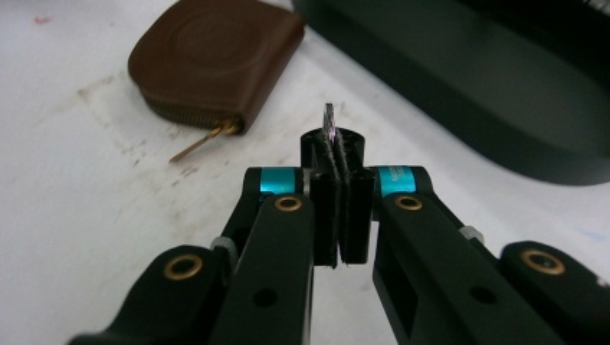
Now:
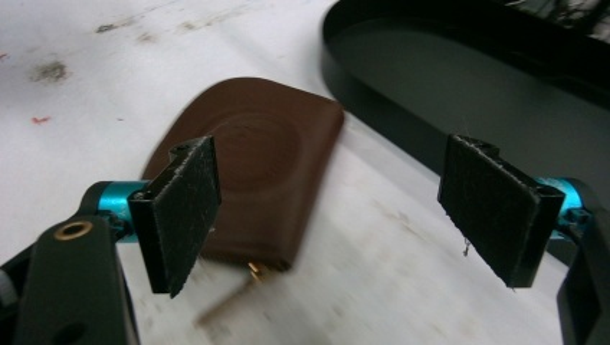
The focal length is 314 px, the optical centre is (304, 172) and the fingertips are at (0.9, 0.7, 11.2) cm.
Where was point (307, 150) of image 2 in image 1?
[264, 44]
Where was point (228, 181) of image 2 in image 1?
[199, 61]
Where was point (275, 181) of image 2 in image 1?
[237, 63]
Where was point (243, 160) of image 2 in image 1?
[212, 47]
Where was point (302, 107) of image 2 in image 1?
[265, 14]
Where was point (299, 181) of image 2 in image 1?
[256, 65]
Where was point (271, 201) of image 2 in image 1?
[232, 76]
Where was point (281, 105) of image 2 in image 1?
[247, 11]
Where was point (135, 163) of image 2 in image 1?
[125, 57]
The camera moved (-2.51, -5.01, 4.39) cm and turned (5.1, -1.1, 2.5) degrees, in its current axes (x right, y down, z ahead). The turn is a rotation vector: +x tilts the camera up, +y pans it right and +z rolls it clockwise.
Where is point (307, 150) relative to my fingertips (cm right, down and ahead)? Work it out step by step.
Match in image 1: (264, 44)
Lens distortion: small
Corrected for the turn = (264, 44) rotated by (-5.1, 1.1, -2.5) degrees = (266, 77)
Disparity in y = 77 - 150 = -73 px
Pixels from centre = 77 - 172 = -95 px
Depth = (focal length × move down - pixels from centre × move ahead) / disparity = (314 × (-5.01) - (-95) × 4.39) / (-73) = (-1573.14 - (-417.05)) / (-73) = -1156.09 / (-73) = 15.8 cm
Right of the camera = (x - centre x) × depth / focal length = (307 - 304) × 15.8 / 314 = 0.2 cm
Down from the camera = (y - centre y) × depth / focal length = (150 - 172) × 15.8 / 314 = -1.1 cm
Offset = (right, down, depth) - fingertips = (0.2, -1.1, 15.8) - (0.9, 0.7, 11.2) = (-0.7, -1.8, 4.6) cm
Is that point where the fingertips would close? no
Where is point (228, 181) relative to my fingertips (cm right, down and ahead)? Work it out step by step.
Match in image 1: (199, 61)
Lens distortion: small
Corrected for the turn = (199, 61) rotated by (-5.1, 1.1, -2.5) degrees = (204, 96)
Disparity in y = 96 - 181 = -85 px
Pixels from centre = 96 - 172 = -76 px
Depth = (focal length × move down - pixels from centre × move ahead) / disparity = (314 × (-5.01) - (-76) × 4.39) / (-85) = (-1573.14 - (-333.64)) / (-85) = -1239.5 / (-85) = 14.6 cm
Right of the camera = (x - centre x) × depth / focal length = (228 - 304) × 14.6 / 314 = -3.5 cm
Down from the camera = (y - centre y) × depth / focal length = (181 - 172) × 14.6 / 314 = 0.4 cm
Offset = (right, down, depth) - fingertips = (-3.5, 0.4, 14.6) - (0.9, 0.7, 11.2) = (-4.4, -0.3, 3.4) cm
Is that point where the fingertips would close? no
